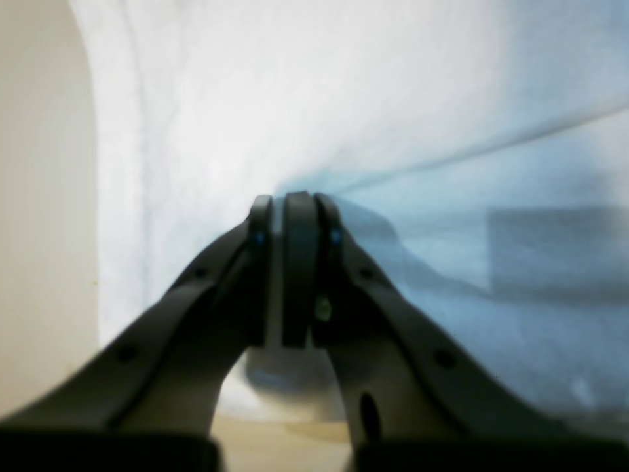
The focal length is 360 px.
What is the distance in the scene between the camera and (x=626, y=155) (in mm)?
107

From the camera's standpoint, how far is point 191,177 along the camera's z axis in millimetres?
133

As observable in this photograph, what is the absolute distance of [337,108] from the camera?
0.391ft

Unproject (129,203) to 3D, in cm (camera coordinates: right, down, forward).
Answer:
(-7.2, -1.3, 13.5)

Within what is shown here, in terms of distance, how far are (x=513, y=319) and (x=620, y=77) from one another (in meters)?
0.078

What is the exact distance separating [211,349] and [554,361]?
4.47 inches

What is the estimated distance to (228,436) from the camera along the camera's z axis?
15.0 centimetres

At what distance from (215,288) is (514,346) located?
4.15 inches

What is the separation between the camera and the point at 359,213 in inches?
5.14

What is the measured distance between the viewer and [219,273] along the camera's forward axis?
0.278 ft

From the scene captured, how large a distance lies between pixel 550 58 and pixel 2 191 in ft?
0.668

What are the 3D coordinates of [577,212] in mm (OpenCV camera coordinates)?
(79, -7, 111)

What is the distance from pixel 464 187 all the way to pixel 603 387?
0.079 metres

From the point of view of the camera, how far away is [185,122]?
128mm

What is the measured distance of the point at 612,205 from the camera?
0.109 meters

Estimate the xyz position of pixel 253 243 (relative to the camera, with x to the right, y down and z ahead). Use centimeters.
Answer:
(-1.6, 0.2, 9.5)

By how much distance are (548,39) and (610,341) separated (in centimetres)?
9.5

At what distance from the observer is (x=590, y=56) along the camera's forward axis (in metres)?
0.105
